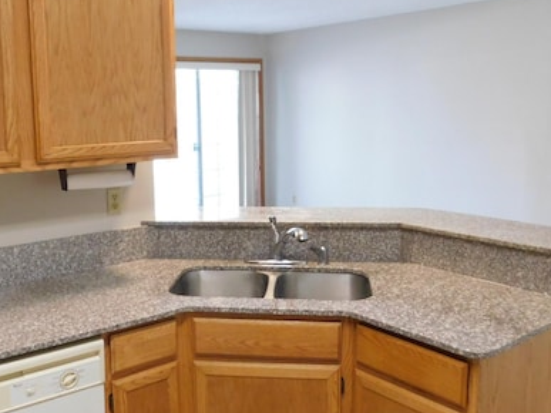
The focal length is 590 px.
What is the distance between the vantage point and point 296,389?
200 centimetres

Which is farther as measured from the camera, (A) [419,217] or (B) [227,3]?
(B) [227,3]

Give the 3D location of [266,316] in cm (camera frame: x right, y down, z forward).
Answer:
(-3, 37, 198)

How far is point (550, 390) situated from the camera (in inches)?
77.4

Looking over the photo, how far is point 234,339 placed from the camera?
6.52 feet

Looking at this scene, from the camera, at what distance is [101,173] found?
221 cm

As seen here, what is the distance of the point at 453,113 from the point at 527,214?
43.4 inches

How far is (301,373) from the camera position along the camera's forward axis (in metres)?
1.99

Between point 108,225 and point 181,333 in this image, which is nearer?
point 181,333

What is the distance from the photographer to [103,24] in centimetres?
195

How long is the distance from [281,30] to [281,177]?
1795mm

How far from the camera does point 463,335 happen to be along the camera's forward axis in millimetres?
1740

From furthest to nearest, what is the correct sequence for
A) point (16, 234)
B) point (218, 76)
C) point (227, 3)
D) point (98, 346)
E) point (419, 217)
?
1. point (218, 76)
2. point (227, 3)
3. point (419, 217)
4. point (16, 234)
5. point (98, 346)

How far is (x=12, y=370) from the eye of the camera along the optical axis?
5.21 feet

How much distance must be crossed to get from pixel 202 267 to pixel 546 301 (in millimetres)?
1253

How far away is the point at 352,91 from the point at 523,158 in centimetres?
196

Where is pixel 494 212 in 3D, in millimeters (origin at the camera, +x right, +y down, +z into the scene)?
(1902, 47, 5368)

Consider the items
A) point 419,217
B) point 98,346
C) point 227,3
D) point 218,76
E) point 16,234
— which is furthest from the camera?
point 218,76

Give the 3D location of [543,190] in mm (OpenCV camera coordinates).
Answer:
(2166, -143, 5031)

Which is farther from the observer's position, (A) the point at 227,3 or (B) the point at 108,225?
(A) the point at 227,3

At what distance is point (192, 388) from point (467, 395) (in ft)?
2.88

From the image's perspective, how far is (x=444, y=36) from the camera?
5.49 metres

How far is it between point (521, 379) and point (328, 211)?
1.19 m
